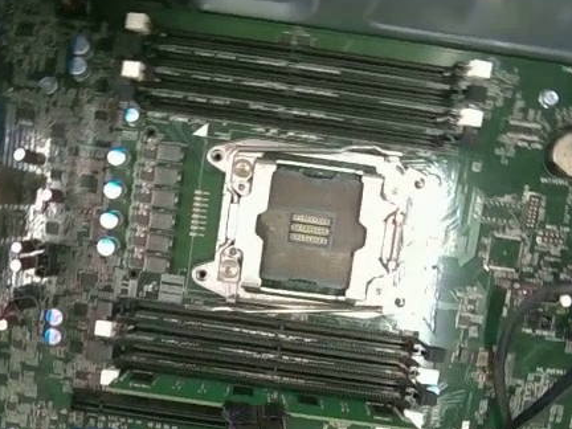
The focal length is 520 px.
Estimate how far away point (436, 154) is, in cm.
23.9
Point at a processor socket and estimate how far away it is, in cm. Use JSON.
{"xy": [313, 217], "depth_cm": 24.2}
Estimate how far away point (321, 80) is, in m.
0.235
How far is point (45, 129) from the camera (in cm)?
24.4
